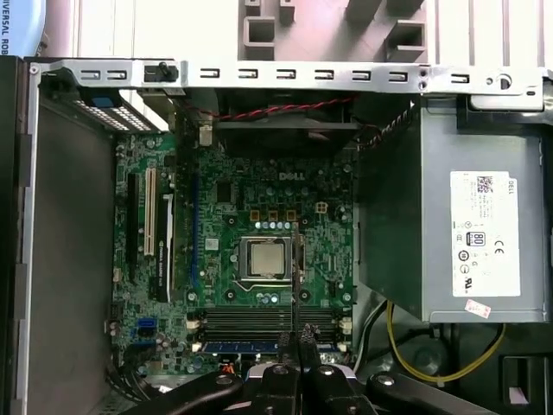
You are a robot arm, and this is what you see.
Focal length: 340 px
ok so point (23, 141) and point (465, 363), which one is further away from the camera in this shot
Point (465, 363)
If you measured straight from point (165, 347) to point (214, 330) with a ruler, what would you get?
Approx. 5.3 centimeters
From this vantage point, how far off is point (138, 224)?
Approx. 34.3 centimeters
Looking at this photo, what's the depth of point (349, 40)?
Approx. 36.9 centimeters
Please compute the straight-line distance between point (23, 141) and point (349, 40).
Approx. 31.9 centimeters
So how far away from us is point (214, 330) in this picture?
Approx. 33.9 centimeters
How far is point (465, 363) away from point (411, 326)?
Approx. 5.7 centimeters
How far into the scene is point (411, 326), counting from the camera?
Approx. 36.0 centimeters
